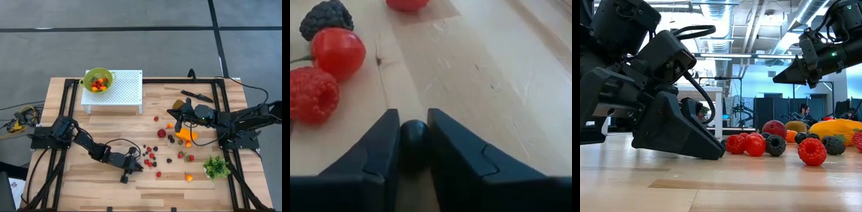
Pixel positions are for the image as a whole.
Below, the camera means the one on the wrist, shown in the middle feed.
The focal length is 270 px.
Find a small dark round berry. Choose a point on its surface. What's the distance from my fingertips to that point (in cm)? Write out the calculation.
Where the fingertips would meet: at (416, 121), depth: about 11.0 cm
Small dark round berry: at (413, 137), depth: about 9.9 cm
Forward = object depth - fingertip depth = 9.9 - 11.0 = -1.1 cm
Right of the fingertips: about -0.2 cm
Down from the fingertips: about 0.4 cm
Total distance = sqrt(forward^2 + right^2 + down^2) = sqrt((-1.1)^2 + (-0.2)^2 + 0.4^2) = 1.2 cm
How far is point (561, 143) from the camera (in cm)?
10.7
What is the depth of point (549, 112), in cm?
11.6
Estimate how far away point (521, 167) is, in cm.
6.2
